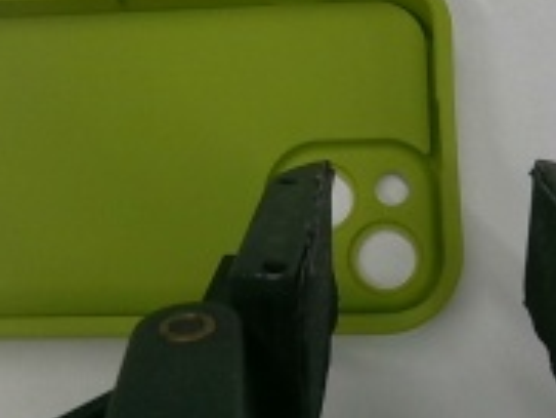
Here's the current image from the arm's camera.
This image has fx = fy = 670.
* **lens-to-case at column 78, row 142 distance:** 15.3cm.
* **depth of the point at column 336, row 382:** 13.7cm.
* **the point at column 26, row 112 z distance from camera:** 15.6cm.
* **the point at column 345, row 167 depth estimate:** 14.3cm.
* **the point at column 170, row 142 camera distance:** 15.0cm.
* **measured distance the point at column 345, row 167 to the case at column 78, row 142:** 5.9cm.
* **camera depth of the point at column 228, row 222:** 14.5cm.
* **the point at column 299, row 115 distance to camera:** 14.6cm.
